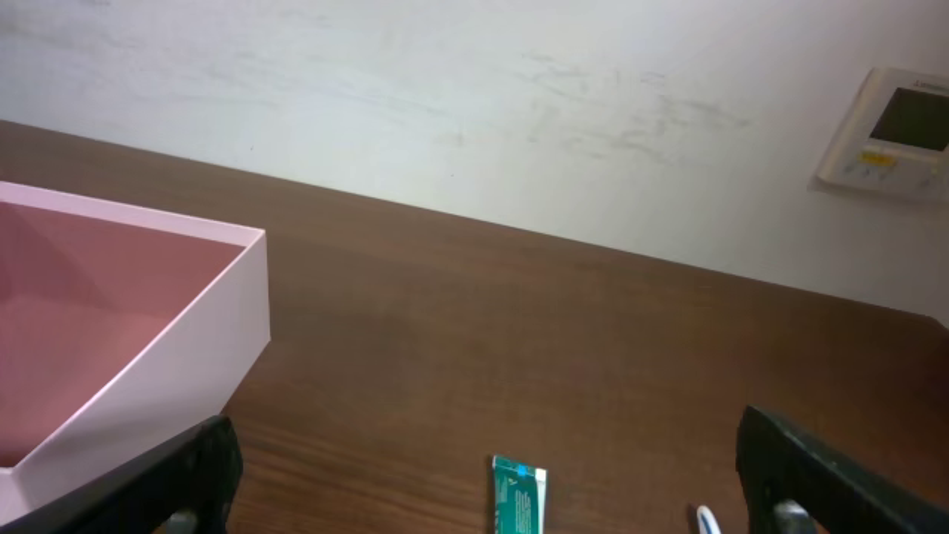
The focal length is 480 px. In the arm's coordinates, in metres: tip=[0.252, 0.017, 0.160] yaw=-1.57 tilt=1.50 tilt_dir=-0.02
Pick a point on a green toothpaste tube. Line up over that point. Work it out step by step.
Green toothpaste tube: pixel (519, 479)
Spot straight below the gripper: below the picture
Error right in the picture ≈ 0.058 m
Error up in the picture ≈ 0.123 m
Picture right, in the arm's axes = (cos(yaw), sin(yaw)) = (cos(-1.57), sin(-1.57)) = (0.001, -1.000)
Picture up, in the arm's axes = (-sin(yaw), cos(yaw)) = (1.000, 0.001)
Move = error right × picture right + error up × picture up = 0.058 × (0.001, -1.000) + 0.123 × (1.000, 0.001) = (0.123, -0.058) m
New position = tip + move = (0.252, 0.017) + (0.123, -0.058) = (0.375, -0.041) m
Distance to move = √(0.123² + (-0.058)²) = 0.136 m
Lined up before moving (within 0.02 m)? 0.136 ≥ 0.02, so no
